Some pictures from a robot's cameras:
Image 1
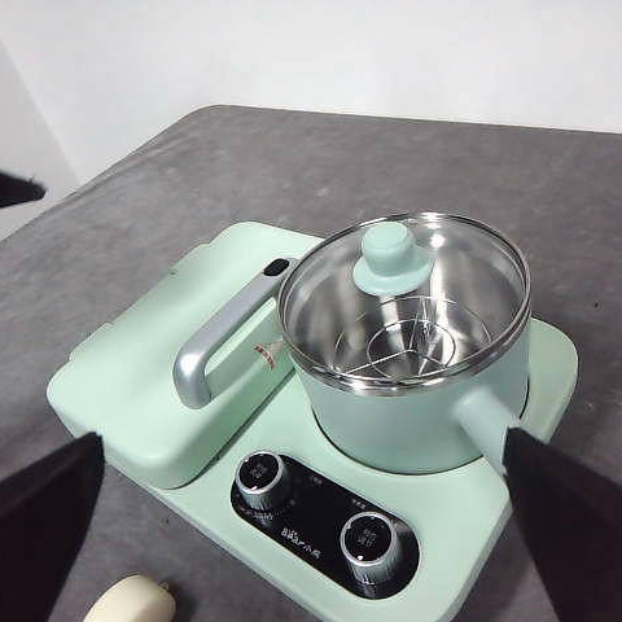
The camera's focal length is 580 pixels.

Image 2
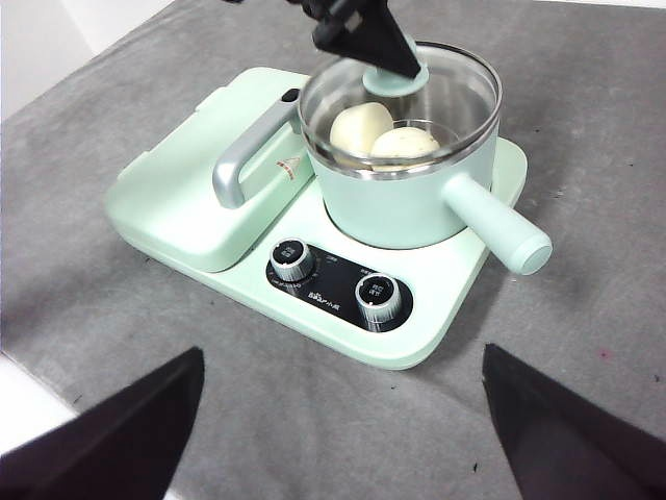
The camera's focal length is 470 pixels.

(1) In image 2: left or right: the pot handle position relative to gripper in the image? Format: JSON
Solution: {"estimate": "right"}
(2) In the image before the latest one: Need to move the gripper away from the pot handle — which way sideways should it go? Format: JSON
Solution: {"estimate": "right"}
